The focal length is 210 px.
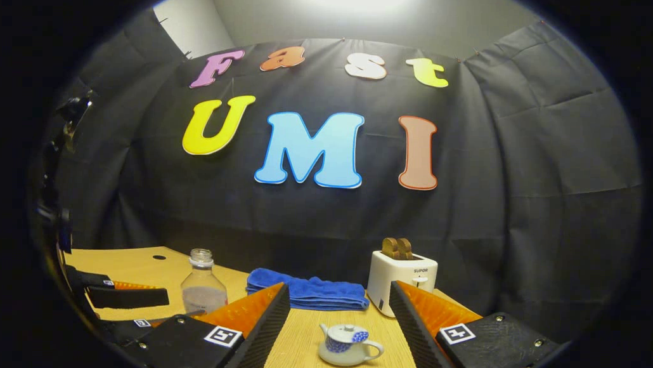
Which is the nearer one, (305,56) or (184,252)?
(184,252)

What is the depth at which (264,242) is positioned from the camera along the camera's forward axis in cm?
58.7

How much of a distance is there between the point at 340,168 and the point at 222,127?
0.478 metres

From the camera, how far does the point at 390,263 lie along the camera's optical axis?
0.396m

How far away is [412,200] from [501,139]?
0.443m

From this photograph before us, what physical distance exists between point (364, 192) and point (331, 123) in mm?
279

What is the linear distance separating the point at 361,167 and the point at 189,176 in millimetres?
623

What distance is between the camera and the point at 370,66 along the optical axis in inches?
29.43

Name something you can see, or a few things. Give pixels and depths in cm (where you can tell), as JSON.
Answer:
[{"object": "towel", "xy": [308, 290], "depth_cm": 43.6}, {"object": "teapot", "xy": [346, 344], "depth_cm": 18.8}, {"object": "bottle", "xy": [202, 285]}]

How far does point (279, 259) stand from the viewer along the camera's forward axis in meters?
0.577

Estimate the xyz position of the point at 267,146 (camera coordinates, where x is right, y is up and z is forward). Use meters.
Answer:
(-0.197, 0.141, 0.648)

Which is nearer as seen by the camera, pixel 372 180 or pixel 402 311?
pixel 402 311

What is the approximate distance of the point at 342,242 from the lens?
58.5 cm

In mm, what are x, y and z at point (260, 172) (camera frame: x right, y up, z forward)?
(-207, 42, 620)

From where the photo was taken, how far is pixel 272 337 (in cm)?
8.2

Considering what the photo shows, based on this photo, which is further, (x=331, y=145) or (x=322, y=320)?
(x=331, y=145)

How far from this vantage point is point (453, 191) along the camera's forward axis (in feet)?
2.022

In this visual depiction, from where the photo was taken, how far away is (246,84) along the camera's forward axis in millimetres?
721
